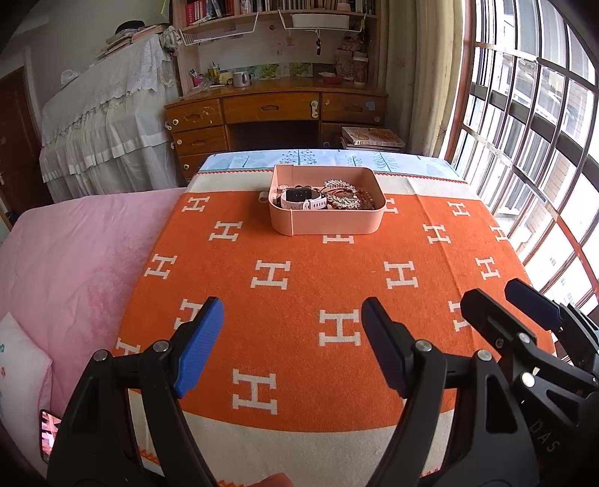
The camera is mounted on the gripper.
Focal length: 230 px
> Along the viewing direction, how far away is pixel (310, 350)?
222 millimeters
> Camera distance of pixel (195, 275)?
294 millimeters
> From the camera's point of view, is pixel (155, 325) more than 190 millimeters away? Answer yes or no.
yes
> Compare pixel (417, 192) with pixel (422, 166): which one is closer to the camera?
pixel (417, 192)
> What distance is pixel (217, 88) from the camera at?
1115 millimeters
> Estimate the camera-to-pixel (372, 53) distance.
1010 millimeters
